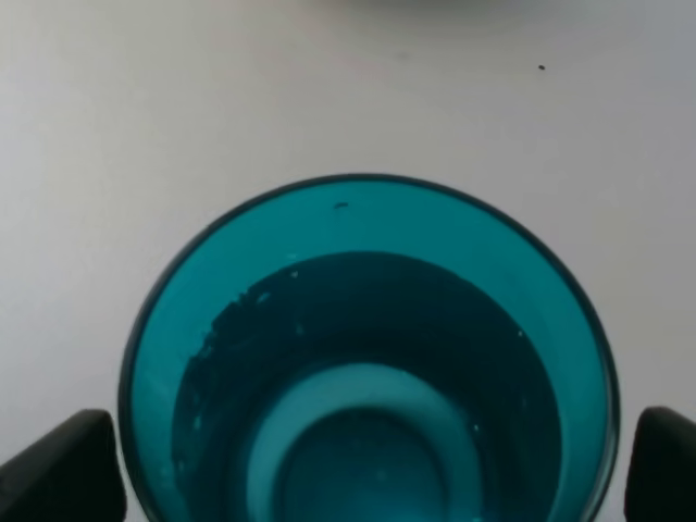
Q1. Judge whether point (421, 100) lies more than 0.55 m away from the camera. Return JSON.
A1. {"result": false}

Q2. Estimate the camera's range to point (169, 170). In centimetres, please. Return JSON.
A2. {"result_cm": 23.3}

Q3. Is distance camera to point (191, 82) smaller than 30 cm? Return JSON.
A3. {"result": true}

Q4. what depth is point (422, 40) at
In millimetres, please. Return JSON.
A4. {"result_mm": 265}

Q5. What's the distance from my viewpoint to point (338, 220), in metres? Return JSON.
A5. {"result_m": 0.117}

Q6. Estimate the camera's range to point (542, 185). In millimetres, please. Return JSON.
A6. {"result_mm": 230}

